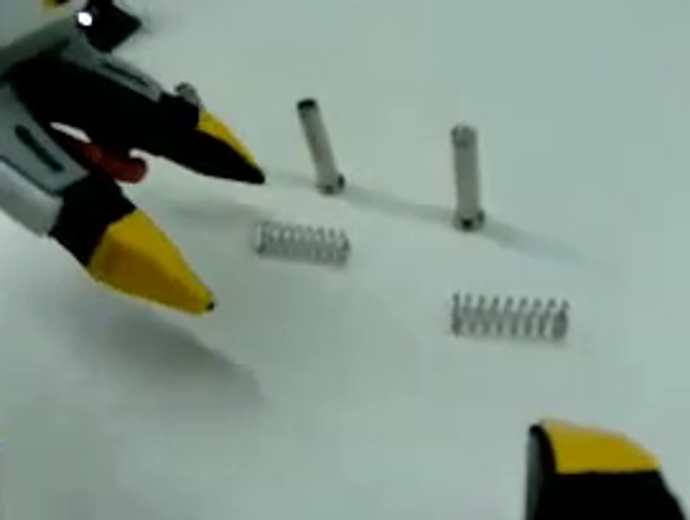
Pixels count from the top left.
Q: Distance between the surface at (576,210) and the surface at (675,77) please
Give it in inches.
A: About 5.9 inches
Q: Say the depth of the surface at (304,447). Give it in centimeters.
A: About 21.1 centimeters
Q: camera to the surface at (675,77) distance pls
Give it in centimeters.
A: About 30.0 centimeters
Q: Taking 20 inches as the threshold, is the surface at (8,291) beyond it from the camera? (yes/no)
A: No
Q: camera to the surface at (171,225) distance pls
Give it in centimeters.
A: About 31.2 centimeters
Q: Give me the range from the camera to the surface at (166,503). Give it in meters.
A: About 0.202 meters
